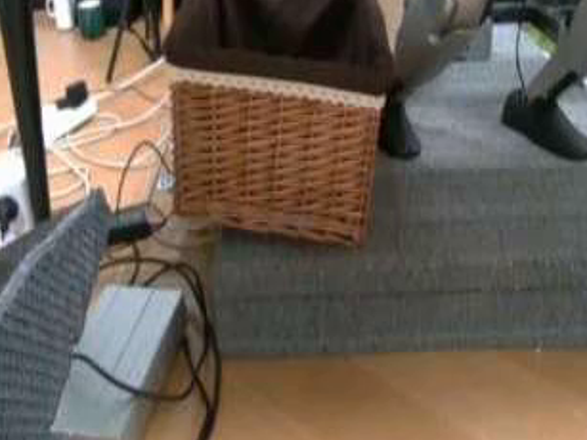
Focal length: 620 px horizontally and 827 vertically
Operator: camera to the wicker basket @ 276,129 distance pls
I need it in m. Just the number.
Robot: 0.870
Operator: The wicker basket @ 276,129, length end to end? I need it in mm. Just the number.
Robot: 292
